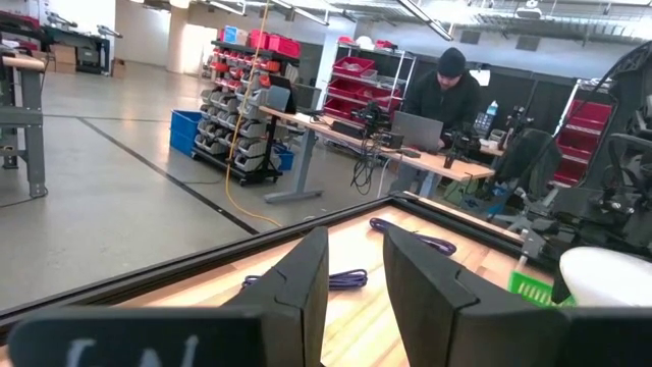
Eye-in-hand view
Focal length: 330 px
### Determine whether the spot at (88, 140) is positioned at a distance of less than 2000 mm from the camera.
No

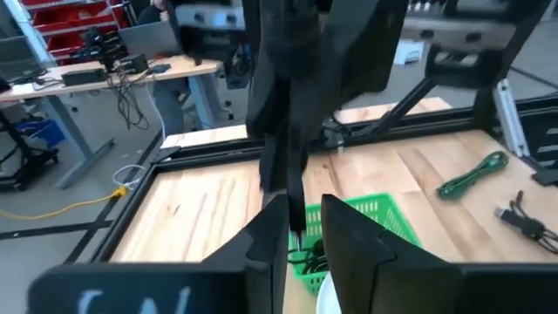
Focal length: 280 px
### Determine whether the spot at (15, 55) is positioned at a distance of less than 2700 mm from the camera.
No

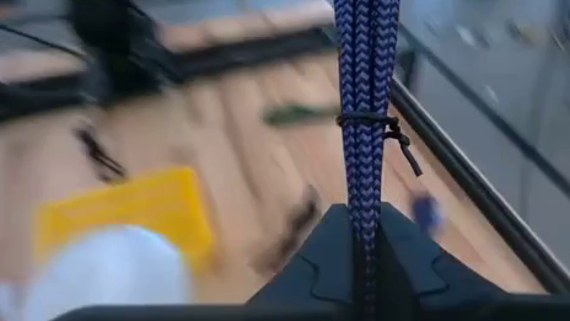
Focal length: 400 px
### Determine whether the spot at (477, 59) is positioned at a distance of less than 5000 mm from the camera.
Yes

